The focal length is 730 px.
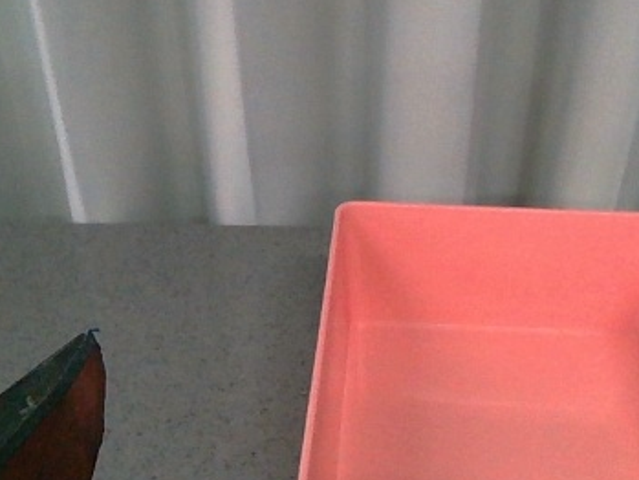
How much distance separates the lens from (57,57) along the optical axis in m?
0.60

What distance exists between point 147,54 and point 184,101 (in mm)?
54

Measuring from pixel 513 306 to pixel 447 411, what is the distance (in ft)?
0.34

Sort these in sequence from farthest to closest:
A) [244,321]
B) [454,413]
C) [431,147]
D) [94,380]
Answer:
[431,147], [244,321], [454,413], [94,380]

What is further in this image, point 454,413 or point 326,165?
point 326,165

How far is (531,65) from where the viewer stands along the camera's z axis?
62.4cm

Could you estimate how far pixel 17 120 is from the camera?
0.67 metres

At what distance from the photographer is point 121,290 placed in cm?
60.6

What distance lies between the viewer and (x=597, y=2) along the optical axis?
562mm

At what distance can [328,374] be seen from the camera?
407 mm

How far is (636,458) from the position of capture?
0.45 meters

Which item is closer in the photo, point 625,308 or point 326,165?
point 625,308

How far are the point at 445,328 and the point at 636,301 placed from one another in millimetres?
140

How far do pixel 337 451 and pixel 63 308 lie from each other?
26.2cm

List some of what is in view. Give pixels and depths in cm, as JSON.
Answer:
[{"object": "bin", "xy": [519, 440], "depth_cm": 46.3}]

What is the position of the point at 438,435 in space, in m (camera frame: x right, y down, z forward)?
(0.075, 0.123, 0.468)

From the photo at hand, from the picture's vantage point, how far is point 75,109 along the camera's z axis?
2.071 feet

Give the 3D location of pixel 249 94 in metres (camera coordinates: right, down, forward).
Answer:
(-0.059, -0.124, 0.615)
